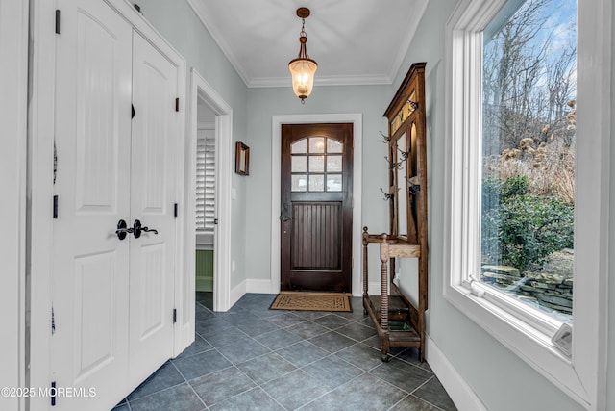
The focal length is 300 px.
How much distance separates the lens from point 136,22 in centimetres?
169

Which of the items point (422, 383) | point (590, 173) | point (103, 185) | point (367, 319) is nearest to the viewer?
point (590, 173)

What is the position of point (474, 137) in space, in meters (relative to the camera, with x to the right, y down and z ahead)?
(0.93, -0.38, 1.69)

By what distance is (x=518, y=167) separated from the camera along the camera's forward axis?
4.36 ft

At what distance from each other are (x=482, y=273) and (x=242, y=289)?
2766 mm

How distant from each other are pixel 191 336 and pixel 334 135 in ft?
8.74

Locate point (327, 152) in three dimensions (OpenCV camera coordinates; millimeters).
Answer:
(245, -657, 3783)

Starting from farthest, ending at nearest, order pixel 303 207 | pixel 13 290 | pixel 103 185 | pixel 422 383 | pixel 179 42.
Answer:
pixel 303 207
pixel 179 42
pixel 422 383
pixel 103 185
pixel 13 290

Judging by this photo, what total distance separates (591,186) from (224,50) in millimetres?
3066

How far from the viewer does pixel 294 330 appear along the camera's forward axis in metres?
2.62

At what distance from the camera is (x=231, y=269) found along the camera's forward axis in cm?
326

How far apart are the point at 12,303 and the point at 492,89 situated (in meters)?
2.25

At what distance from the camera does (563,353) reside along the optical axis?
0.92 m

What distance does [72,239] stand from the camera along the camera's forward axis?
1313 mm

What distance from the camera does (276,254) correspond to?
381 cm

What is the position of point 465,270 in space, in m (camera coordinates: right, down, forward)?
(0.89, 0.37, 1.71)

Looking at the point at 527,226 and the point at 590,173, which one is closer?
the point at 590,173

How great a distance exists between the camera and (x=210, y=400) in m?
1.65

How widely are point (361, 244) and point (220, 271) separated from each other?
1.68 meters

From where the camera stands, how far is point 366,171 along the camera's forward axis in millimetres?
3703

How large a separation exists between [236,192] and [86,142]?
2074 millimetres

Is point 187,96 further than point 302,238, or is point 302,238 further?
point 302,238

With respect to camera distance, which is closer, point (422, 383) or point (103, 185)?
point (103, 185)
